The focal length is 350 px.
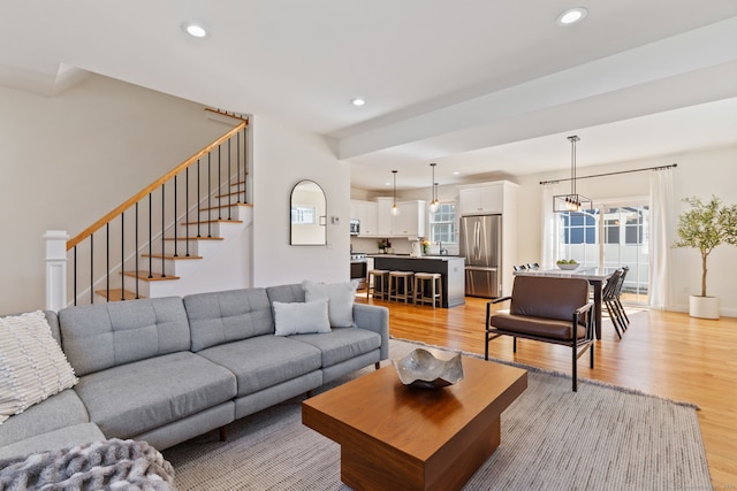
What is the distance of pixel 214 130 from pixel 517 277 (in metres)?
4.97

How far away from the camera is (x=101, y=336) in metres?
2.15

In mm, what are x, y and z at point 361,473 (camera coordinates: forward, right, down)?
(1728, -37, 1129)

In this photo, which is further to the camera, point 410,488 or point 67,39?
point 67,39

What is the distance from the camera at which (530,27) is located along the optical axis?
248 cm

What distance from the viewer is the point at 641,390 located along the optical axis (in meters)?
2.86

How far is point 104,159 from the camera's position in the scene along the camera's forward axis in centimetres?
448

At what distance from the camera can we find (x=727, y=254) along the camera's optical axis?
5.69m

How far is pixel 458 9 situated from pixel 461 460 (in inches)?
107

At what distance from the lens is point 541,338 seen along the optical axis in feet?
10.2

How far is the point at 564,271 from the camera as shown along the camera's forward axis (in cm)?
489

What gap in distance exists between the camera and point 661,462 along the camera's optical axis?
1949mm

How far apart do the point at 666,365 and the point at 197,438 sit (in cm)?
421

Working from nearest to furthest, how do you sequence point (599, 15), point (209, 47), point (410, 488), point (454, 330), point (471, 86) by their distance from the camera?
1. point (410, 488)
2. point (599, 15)
3. point (209, 47)
4. point (471, 86)
5. point (454, 330)

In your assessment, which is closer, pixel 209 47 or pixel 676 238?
pixel 209 47

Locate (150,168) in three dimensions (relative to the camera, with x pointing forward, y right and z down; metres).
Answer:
(4.91, -3.07, -1.09)

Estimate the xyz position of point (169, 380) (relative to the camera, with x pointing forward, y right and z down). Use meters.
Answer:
(1.96, -1.12, 0.76)

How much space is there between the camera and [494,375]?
7.07 ft

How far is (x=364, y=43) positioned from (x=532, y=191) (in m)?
6.15

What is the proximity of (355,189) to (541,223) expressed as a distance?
4802mm

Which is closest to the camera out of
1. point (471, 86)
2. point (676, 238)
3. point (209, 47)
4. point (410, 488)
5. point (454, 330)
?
point (410, 488)

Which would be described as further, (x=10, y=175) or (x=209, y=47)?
(x=10, y=175)

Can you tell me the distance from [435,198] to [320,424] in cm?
778
